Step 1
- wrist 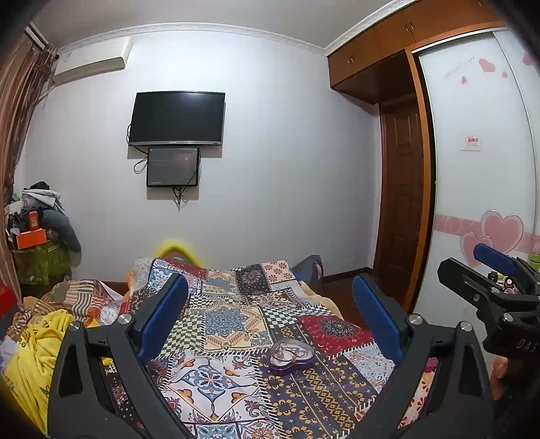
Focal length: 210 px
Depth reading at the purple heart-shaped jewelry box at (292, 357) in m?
0.36 m
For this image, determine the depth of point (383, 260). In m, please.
2.03 m
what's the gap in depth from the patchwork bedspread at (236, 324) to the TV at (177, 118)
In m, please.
0.79 m
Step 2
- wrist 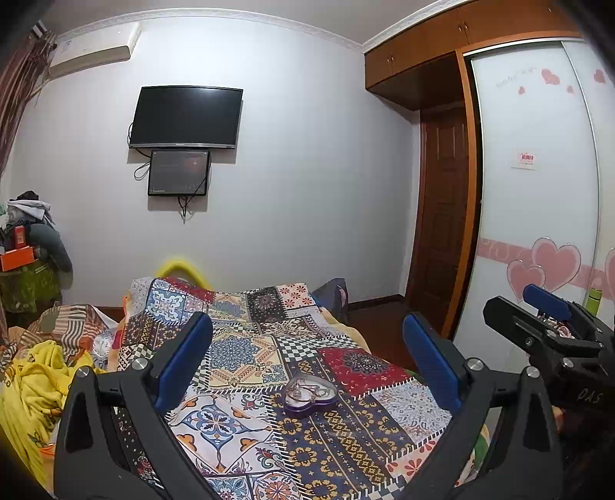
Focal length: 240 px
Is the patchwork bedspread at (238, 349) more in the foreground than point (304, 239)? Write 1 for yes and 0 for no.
1
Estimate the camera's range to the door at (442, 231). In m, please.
1.85 m
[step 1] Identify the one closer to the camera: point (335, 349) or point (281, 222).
point (335, 349)
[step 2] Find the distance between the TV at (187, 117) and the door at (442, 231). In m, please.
2.16 m
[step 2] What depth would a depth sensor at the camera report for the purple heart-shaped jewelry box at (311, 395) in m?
0.37 m
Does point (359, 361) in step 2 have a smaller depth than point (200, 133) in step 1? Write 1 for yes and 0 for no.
1
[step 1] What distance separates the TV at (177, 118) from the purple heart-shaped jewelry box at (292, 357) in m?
1.56 m
